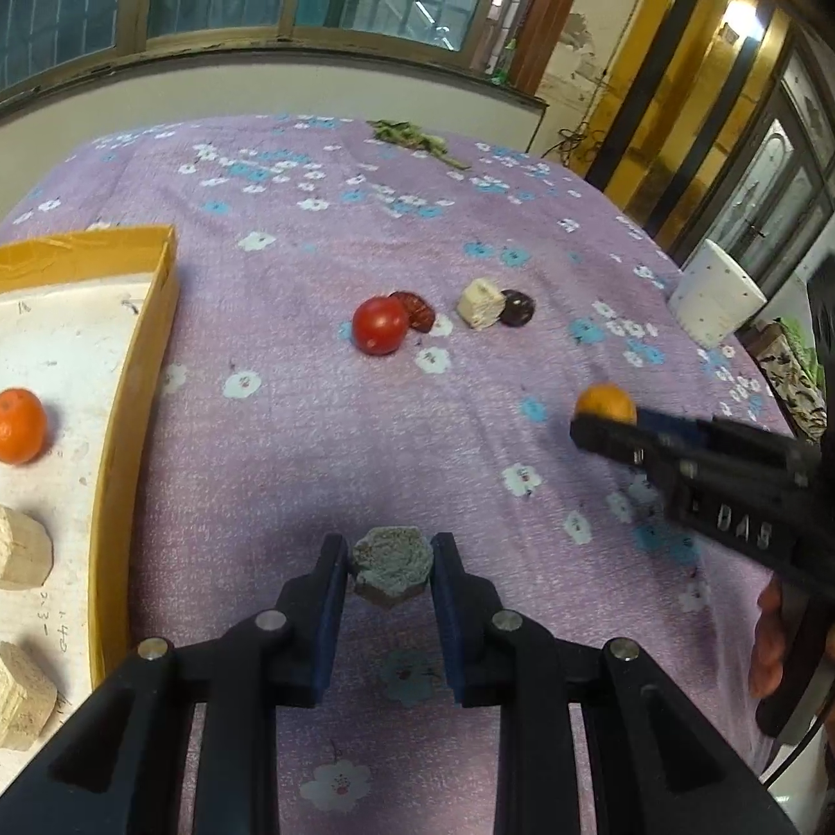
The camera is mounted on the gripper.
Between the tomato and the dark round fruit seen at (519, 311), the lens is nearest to the tomato.
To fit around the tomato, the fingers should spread 3 cm.
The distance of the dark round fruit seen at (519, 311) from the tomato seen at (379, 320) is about 10 cm.
